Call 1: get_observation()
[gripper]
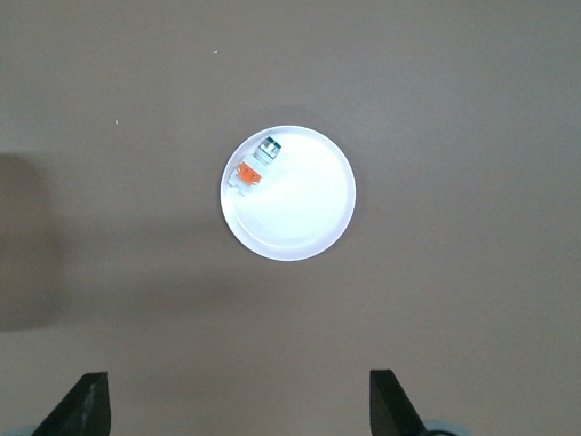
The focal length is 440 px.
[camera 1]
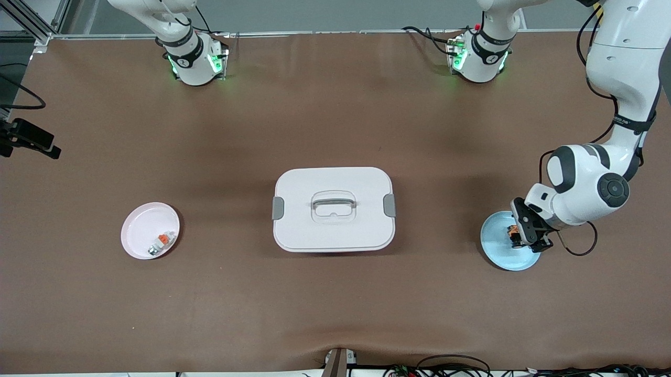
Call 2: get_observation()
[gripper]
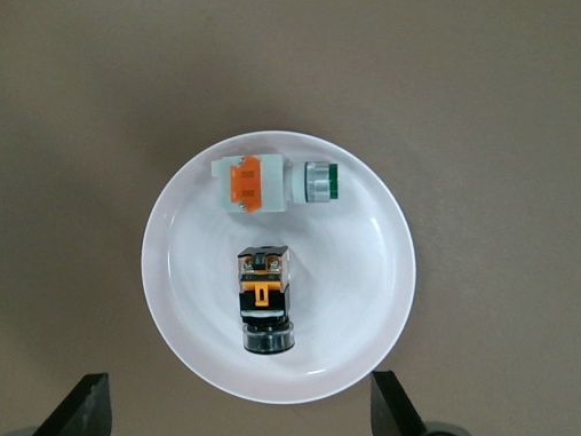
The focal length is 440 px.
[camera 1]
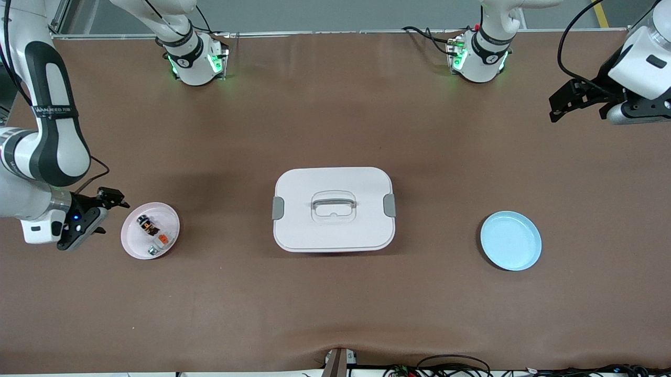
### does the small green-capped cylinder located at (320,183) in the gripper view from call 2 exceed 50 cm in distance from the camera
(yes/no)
no

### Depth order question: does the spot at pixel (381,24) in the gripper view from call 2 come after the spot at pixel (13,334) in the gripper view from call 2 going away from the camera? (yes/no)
no

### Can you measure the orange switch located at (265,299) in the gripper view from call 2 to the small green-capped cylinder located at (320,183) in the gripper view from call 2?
~8.0 cm

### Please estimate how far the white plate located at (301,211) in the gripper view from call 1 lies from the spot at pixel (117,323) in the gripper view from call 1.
~31.4 cm

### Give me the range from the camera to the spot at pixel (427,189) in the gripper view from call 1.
~62.6 cm

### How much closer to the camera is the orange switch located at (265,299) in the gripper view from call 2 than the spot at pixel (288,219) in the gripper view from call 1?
34.6 cm

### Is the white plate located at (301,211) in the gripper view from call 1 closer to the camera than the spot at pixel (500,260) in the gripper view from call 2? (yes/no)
no

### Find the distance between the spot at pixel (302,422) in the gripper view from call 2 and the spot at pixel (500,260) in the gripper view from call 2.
~17.8 cm

